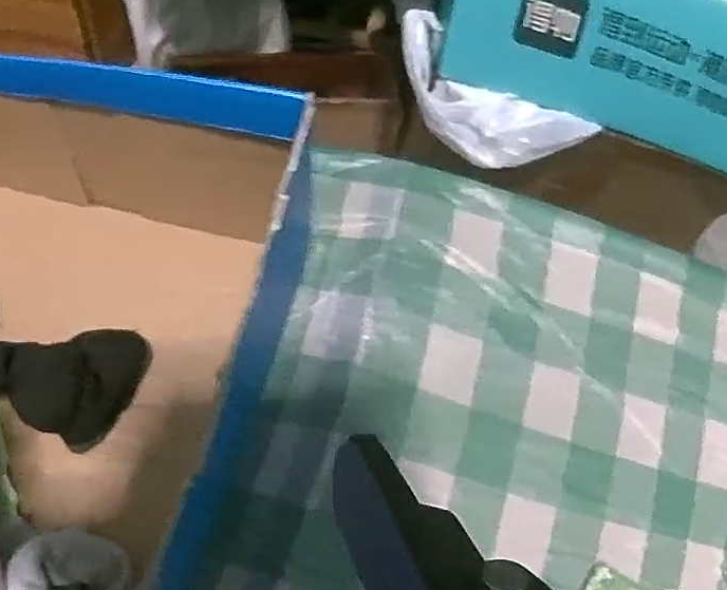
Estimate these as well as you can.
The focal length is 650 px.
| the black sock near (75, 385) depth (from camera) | 250 mm |
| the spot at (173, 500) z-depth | 271 mm |
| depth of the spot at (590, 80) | 467 mm |
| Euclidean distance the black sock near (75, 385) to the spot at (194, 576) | 97 mm |
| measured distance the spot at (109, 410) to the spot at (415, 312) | 153 mm |
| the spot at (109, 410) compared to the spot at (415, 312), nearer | the spot at (109, 410) |
